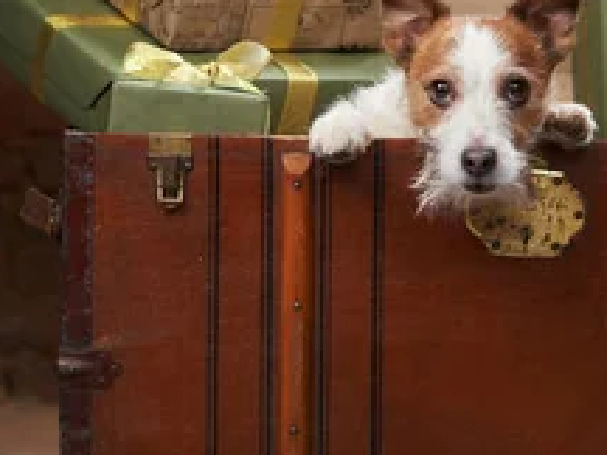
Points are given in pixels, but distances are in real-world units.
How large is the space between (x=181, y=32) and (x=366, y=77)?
0.30 meters

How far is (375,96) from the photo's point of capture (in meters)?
3.57

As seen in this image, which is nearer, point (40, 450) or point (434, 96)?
point (434, 96)

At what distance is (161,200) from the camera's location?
3.41 m

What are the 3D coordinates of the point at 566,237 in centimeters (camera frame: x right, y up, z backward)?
(35, -1, -338)

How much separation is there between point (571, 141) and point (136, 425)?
69 centimetres

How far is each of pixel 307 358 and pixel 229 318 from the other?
117 mm

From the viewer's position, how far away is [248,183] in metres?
3.43

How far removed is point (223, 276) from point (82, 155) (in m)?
0.25

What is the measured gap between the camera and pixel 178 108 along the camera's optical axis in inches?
140

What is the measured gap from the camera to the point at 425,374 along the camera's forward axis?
3.45 meters

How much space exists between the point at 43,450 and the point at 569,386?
2240mm

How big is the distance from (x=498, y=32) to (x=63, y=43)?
2.90 ft

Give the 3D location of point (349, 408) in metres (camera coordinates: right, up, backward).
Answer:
(0.06, -0.24, -3.46)

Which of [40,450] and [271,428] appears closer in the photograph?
[271,428]

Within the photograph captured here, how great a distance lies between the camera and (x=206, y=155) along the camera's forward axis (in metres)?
3.42

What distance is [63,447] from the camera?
3.46 m

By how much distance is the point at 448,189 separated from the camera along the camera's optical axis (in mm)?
3305

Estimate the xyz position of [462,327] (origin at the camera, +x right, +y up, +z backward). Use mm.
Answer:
(212, -133, -3437)

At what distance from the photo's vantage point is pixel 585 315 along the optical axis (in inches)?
135

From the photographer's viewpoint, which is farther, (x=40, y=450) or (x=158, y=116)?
(x=40, y=450)
